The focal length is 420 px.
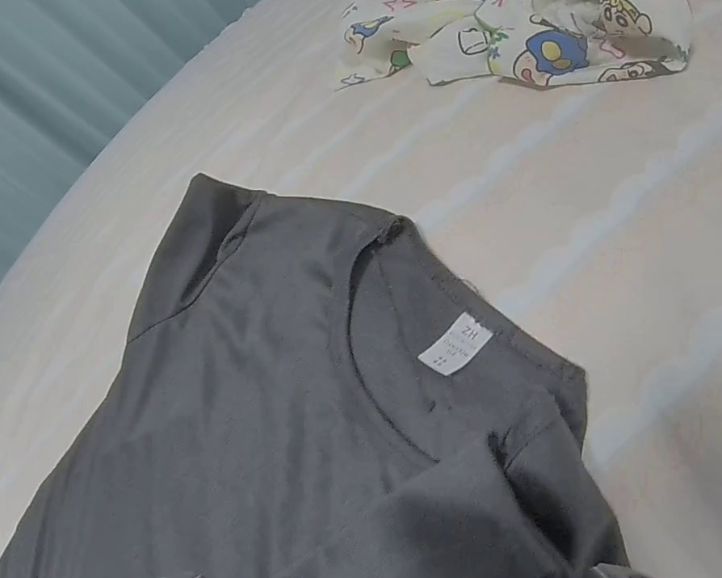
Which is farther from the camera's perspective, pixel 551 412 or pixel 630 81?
pixel 630 81

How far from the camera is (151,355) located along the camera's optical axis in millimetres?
317

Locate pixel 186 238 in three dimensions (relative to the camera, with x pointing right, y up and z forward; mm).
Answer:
(-139, 43, 327)

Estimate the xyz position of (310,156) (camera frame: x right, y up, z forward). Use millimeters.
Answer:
(-43, 114, 360)

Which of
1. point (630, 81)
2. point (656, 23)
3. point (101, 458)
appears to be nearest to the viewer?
point (656, 23)

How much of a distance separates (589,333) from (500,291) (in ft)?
0.159

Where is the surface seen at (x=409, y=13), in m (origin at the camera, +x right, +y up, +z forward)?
(0.037, 0.227, 0.320)

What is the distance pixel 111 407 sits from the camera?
0.315 meters

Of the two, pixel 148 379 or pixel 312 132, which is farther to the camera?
pixel 312 132

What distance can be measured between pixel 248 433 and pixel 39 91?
156.5cm

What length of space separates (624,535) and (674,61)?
0.271 meters

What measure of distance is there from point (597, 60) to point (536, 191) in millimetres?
114

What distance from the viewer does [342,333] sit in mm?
223

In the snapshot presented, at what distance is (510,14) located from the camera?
0.257 m

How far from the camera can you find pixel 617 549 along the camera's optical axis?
0.356 feet

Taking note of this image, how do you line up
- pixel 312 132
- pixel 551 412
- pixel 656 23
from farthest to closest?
1. pixel 312 132
2. pixel 656 23
3. pixel 551 412

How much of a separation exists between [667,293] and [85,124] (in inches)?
65.66

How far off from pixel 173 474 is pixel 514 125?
313 mm

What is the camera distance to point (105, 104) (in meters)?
1.281

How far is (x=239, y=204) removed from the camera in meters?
0.334

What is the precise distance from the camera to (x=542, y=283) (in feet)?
0.619

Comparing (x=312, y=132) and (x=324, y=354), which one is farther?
(x=312, y=132)

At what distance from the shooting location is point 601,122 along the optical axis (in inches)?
8.74
